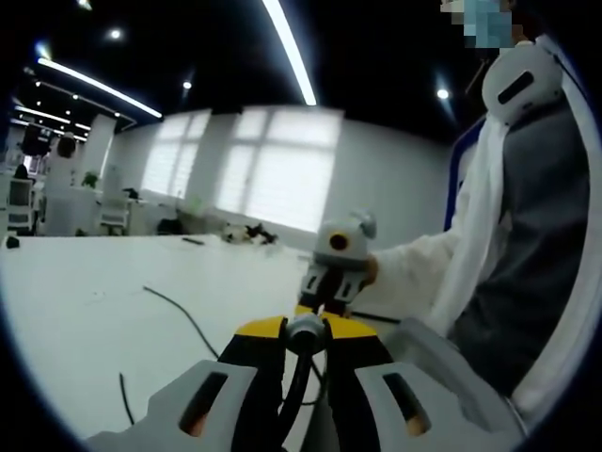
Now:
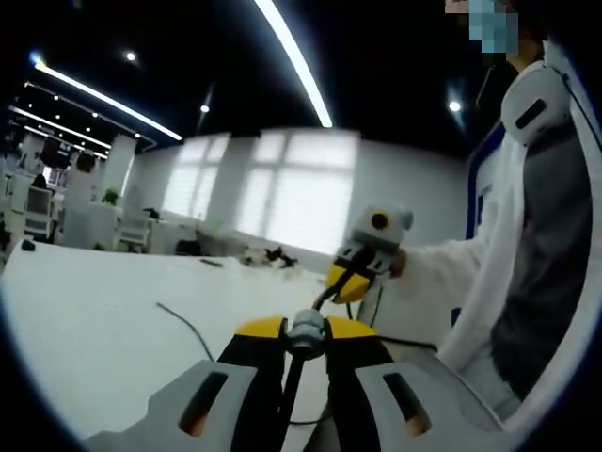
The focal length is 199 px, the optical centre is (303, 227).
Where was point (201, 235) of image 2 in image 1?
[181, 214]
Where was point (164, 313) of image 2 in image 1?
[151, 296]
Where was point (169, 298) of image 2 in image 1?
[156, 280]
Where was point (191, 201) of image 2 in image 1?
[170, 179]
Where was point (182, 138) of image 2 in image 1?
[162, 116]
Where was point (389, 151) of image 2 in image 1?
[373, 132]
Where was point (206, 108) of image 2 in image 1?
[188, 85]
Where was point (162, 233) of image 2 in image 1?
[141, 213]
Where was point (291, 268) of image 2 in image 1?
[272, 245]
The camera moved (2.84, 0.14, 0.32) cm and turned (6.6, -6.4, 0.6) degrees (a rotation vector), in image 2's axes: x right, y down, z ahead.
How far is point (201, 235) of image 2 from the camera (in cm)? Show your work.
Match in image 1: (181, 214)
Lens distortion: too large to triangulate
Depth: about 255.4 cm
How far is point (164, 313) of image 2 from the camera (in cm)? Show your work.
Match in image 1: (151, 296)
Lens distortion: too large to triangulate
Depth: about 46.7 cm
